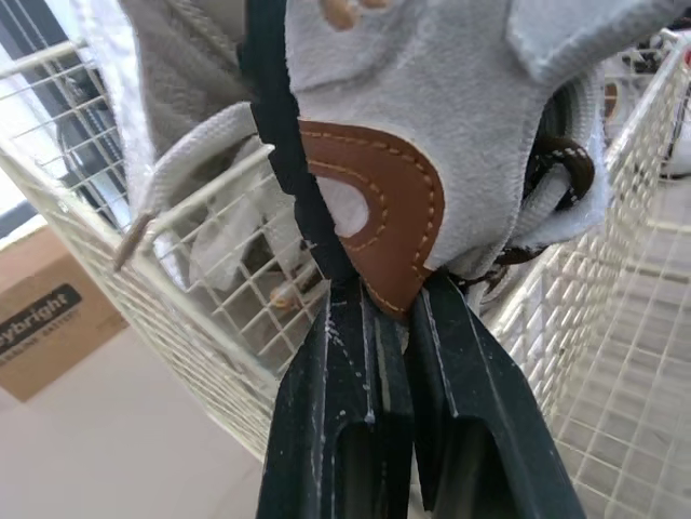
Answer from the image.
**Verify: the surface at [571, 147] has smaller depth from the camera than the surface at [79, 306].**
yes

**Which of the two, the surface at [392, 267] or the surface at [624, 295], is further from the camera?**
the surface at [624, 295]

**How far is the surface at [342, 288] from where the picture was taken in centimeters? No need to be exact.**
7 centimeters

